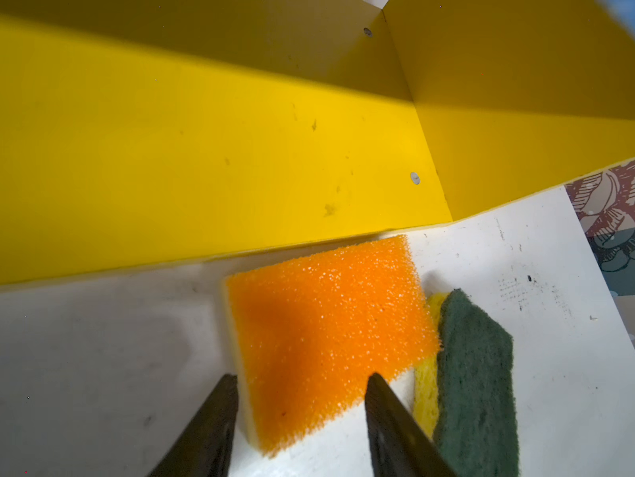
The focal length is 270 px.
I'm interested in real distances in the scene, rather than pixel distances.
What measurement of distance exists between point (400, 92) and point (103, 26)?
0.207 m

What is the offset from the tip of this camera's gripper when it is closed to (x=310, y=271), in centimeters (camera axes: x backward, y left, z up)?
(-3.7, -0.3, 3.3)

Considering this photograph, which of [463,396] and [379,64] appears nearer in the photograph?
[463,396]

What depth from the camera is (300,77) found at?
0.174 meters

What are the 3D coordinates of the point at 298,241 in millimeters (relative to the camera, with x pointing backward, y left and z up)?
(-144, 11, -1)

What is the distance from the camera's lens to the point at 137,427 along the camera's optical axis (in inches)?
3.91

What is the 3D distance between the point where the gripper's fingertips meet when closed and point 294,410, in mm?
26

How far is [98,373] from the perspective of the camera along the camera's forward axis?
0.097 m

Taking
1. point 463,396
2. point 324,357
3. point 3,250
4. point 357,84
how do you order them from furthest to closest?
1. point 357,84
2. point 463,396
3. point 324,357
4. point 3,250

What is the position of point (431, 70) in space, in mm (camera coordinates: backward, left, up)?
(-222, -92, 128)

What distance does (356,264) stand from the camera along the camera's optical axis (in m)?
0.150

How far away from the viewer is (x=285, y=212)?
5.68 inches

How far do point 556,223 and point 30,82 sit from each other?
19.41 inches

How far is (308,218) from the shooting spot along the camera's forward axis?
151 millimetres

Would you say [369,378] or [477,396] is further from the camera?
[477,396]

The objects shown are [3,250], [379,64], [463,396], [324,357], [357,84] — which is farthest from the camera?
[379,64]

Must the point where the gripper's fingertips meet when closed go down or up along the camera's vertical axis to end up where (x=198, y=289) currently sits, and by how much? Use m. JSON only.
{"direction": "up", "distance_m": 0.026}

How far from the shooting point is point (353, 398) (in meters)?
0.129

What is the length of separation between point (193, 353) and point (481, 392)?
167 mm

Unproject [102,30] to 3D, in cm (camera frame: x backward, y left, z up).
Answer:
(-11.6, 10.0, 9.1)

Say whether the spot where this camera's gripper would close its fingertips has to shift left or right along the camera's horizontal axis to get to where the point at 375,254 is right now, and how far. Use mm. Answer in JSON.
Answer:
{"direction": "right", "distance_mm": 40}

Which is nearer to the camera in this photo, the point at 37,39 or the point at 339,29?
the point at 37,39

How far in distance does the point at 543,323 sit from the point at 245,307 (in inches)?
11.92

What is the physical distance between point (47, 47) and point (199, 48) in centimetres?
6.5

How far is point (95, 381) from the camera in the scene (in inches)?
3.77

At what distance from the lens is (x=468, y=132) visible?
0.673ft
